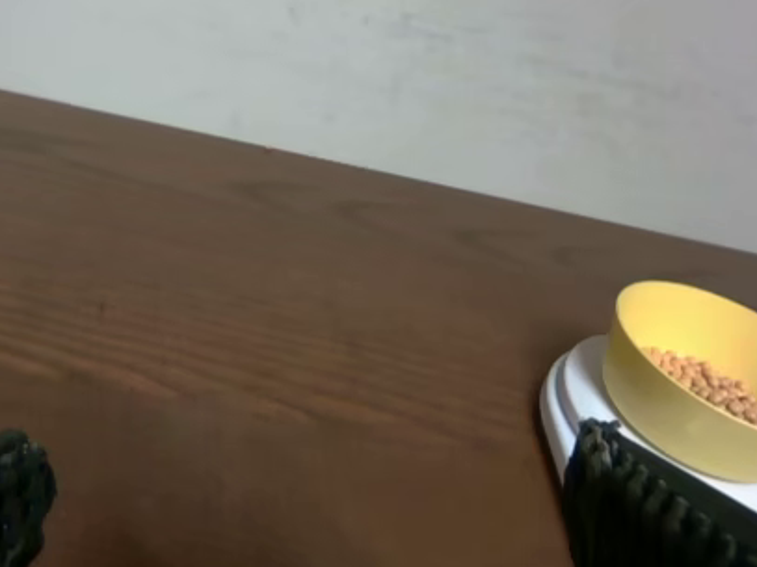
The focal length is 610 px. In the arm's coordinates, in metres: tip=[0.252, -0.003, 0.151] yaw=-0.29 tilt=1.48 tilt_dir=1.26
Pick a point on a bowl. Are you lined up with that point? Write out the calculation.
Bowl: pixel (728, 382)
Where the gripper would land, going straight down: below the image
Offset right in the image ≈ 0.267 m
Offset up in the image ≈ 0.193 m
Image right, in the arm's axes = (cos(yaw), sin(yaw)) = (cos(-0.29), sin(-0.29)) = (0.958, -0.286)
Image up, in the arm's axes = (-sin(yaw), cos(yaw)) = (0.286, 0.958)
Move = offset right × image right + offset up × image up = 0.267 × (0.958, -0.286) + 0.193 × (0.286, 0.958) = (0.311, 0.109) m
Goal = tip + move = (0.252, -0.003) + (0.311, 0.109) = (0.563, 0.106) m
Length of the move = √(0.311² + 0.109²) = 0.330 m
Lined up (within 0.02 m)? 0.330 ≥ 0.02, so no
